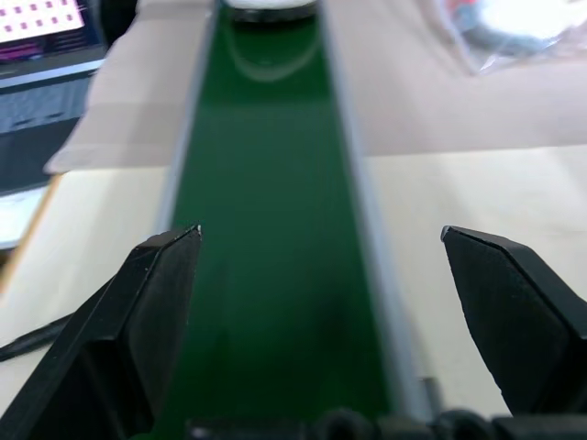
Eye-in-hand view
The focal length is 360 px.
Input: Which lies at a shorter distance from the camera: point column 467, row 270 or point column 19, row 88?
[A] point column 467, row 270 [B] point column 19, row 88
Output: A
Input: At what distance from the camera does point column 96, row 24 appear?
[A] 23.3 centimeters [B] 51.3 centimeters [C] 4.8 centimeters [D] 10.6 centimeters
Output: B
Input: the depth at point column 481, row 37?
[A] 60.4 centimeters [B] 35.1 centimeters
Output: B
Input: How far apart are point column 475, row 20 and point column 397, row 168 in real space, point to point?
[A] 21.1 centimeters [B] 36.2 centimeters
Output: A
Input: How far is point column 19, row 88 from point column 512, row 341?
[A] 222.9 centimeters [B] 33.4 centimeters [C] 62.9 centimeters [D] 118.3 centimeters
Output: C
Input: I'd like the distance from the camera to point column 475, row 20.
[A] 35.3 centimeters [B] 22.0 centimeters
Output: A
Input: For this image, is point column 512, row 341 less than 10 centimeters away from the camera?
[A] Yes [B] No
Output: A
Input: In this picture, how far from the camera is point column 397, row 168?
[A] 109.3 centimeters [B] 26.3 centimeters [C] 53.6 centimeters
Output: B
